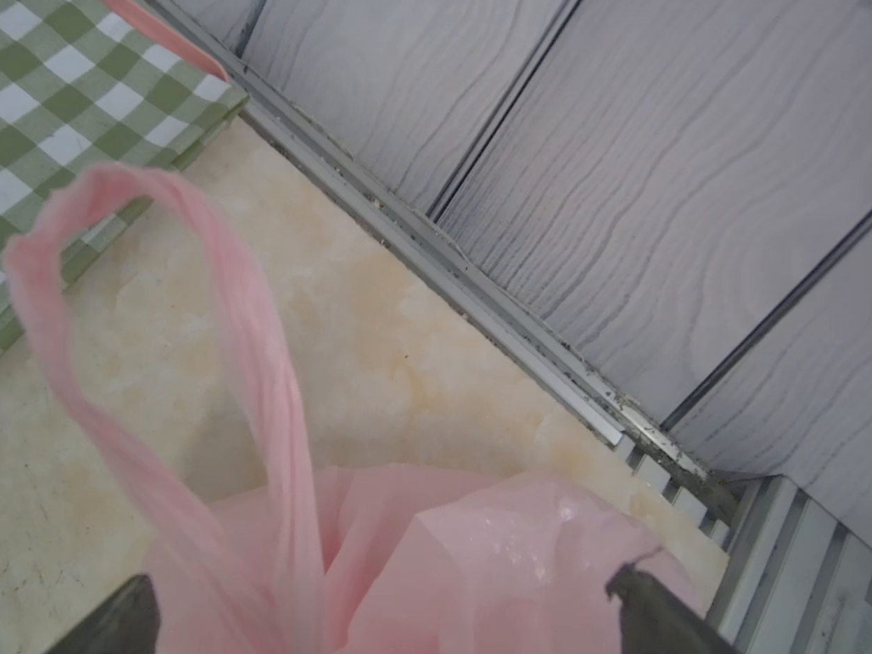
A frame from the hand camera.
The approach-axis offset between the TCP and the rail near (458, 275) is 24.9 centimetres.
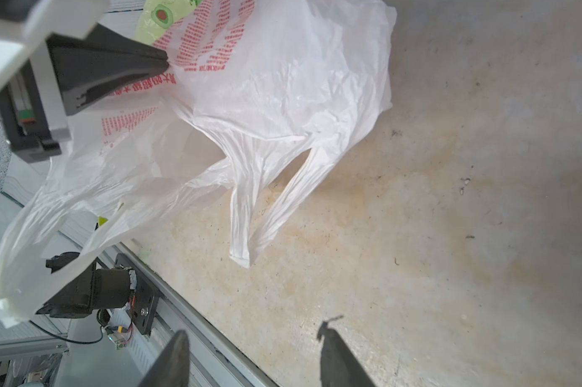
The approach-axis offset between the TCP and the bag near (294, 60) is 10.1 centimetres.
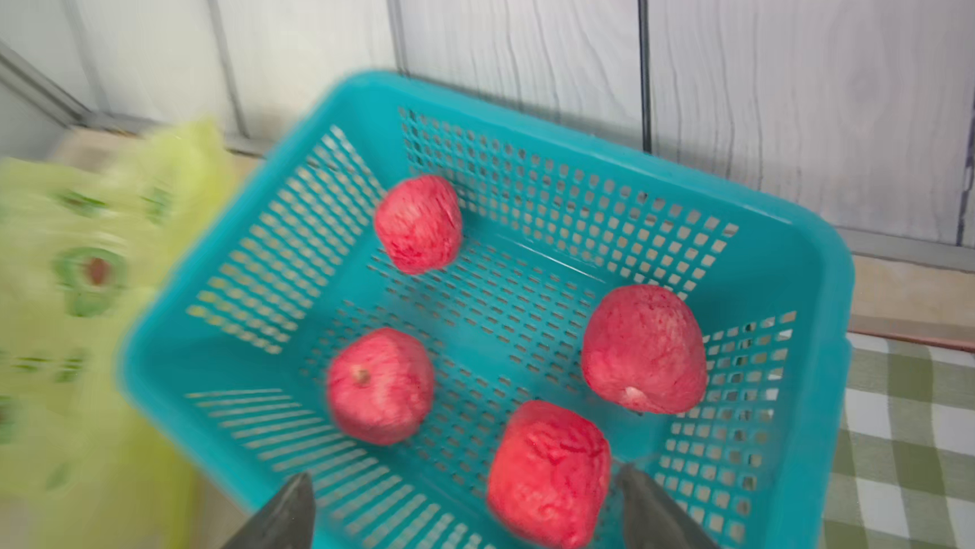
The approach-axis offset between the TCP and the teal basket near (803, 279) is 11.8 centimetres.
